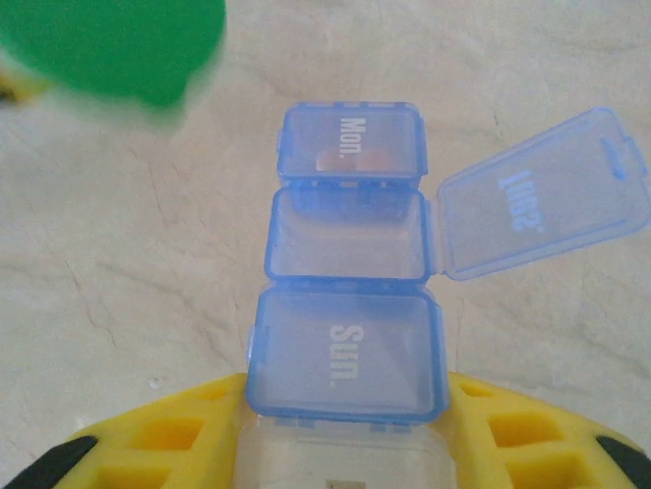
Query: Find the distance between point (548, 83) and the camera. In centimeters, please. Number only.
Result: 30.1
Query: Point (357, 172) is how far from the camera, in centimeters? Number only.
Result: 9.7
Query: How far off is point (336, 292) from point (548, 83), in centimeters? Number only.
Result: 30.5
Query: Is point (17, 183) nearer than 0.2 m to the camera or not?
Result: No.
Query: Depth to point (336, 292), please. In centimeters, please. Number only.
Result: 8.5
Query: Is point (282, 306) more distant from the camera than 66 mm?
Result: Yes.
